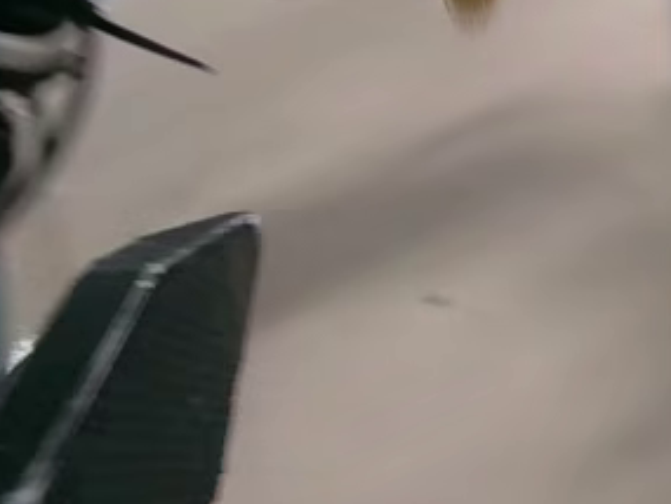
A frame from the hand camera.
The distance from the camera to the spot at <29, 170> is 36.7 centimeters.
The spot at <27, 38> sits 32.3 centimeters from the camera.
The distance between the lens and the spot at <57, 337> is 7.5 centimeters.
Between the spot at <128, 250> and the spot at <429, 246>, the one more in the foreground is the spot at <128, 250>.
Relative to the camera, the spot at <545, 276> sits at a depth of 32.9 centimeters.
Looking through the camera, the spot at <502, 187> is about 36.9 centimeters away.
